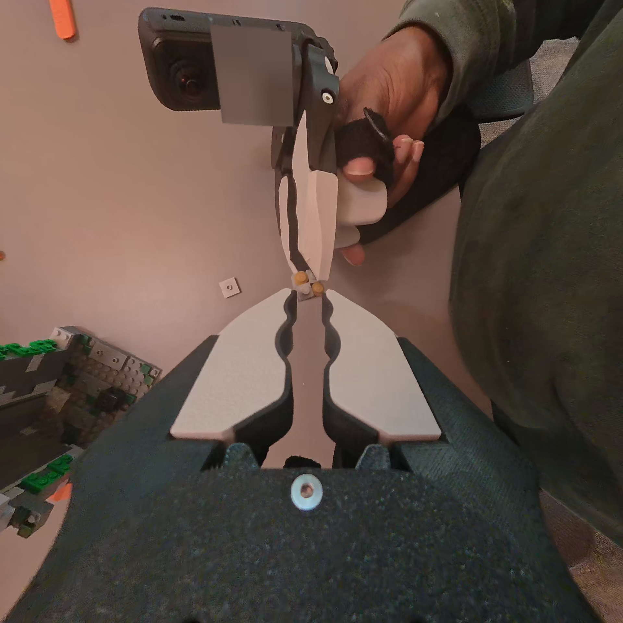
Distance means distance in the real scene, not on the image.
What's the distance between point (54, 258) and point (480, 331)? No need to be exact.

41 cm.

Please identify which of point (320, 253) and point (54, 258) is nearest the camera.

Point (320, 253).

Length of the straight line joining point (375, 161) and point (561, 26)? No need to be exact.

25 cm.

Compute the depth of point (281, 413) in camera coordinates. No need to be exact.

7 cm.

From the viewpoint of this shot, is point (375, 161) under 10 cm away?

No.

